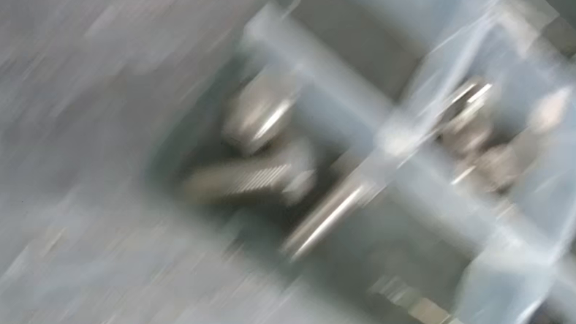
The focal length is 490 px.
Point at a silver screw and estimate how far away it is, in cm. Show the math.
Location: (278, 172)
Opposite edges: (196, 201), (315, 165)
Size in the image = sqrt((315 - 196)^2 + (201 - 165)^2) = 124 px
True size: about 5.2 cm
Distance = focal length * true size / size in the image = 490 * 5.2 / 124 = 20.5 cm
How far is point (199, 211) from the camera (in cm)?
20.8
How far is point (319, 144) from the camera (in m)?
0.21
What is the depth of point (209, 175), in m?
0.20
